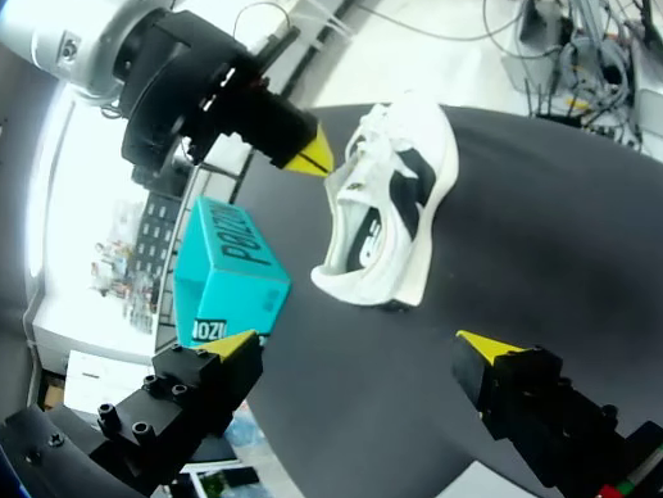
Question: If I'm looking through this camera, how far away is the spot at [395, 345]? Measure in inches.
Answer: about 12.2 in

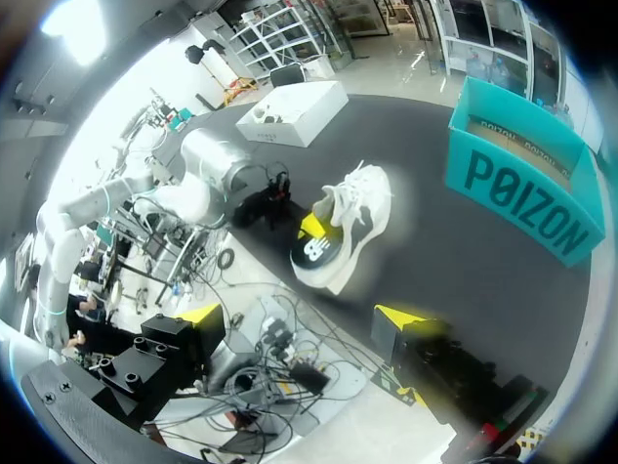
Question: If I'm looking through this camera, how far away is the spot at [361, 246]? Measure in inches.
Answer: about 14.8 in

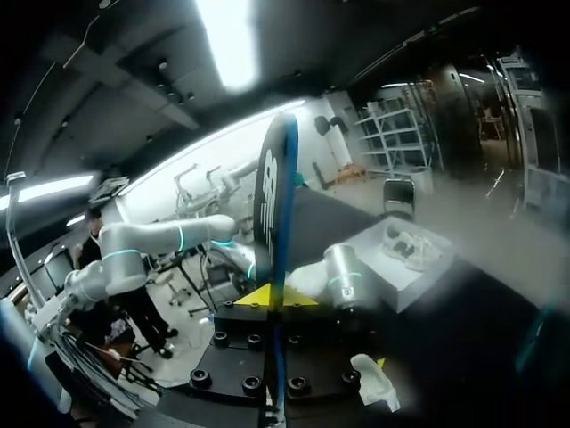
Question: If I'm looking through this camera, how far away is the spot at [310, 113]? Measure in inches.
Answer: about 173.8 in

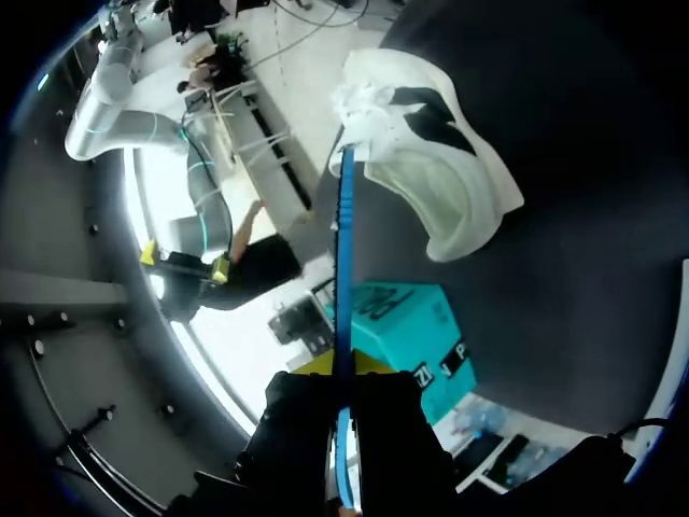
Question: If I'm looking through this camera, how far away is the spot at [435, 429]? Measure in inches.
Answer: about 89.5 in

